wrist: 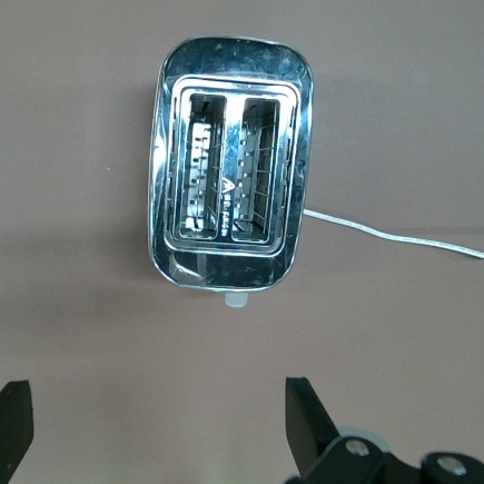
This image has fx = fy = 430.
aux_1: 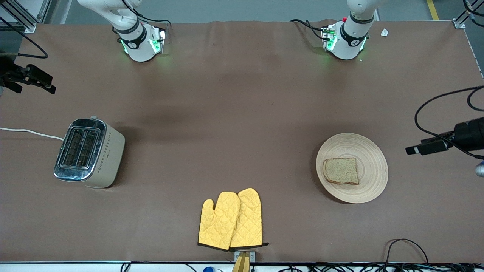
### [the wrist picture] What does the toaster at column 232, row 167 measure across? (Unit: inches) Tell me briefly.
About 6.1 inches across.

